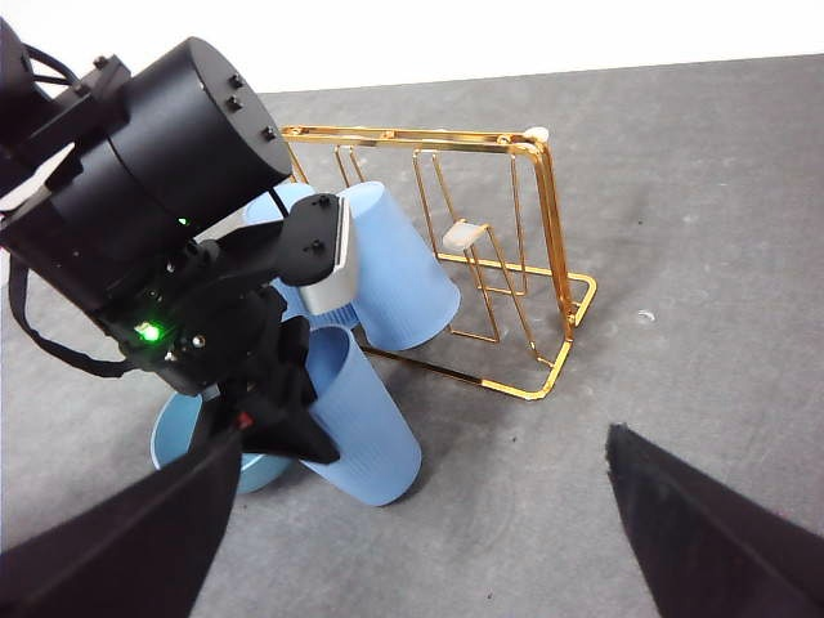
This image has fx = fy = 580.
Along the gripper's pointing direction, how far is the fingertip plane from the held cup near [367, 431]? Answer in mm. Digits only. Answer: 189
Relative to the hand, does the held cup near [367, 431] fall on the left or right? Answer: left
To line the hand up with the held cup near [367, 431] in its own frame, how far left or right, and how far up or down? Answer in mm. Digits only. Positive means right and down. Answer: [-33, 121]
